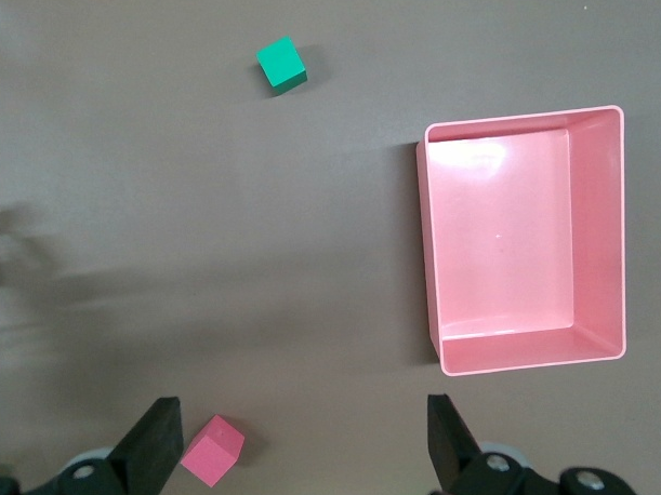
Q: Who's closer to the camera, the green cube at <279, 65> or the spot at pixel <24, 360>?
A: The green cube at <279, 65>
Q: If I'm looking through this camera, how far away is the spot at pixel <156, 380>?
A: 0.649 metres
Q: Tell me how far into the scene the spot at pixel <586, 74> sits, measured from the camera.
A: 0.582 metres
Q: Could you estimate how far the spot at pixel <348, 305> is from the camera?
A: 0.631 metres
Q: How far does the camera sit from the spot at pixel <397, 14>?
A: 0.572 metres
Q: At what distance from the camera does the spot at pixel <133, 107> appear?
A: 0.590 metres
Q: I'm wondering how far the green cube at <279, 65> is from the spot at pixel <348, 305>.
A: 0.348 metres
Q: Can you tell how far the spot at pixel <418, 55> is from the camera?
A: 0.580 metres
